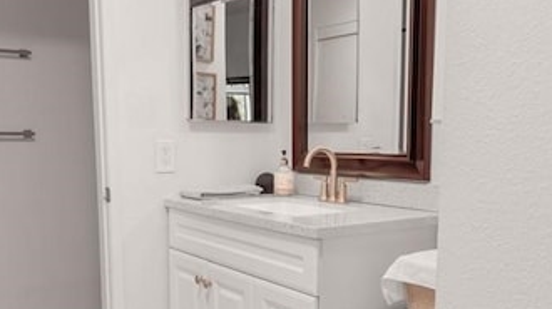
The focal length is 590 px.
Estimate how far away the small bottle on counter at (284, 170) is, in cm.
233.8
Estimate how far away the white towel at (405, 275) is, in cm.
150.5
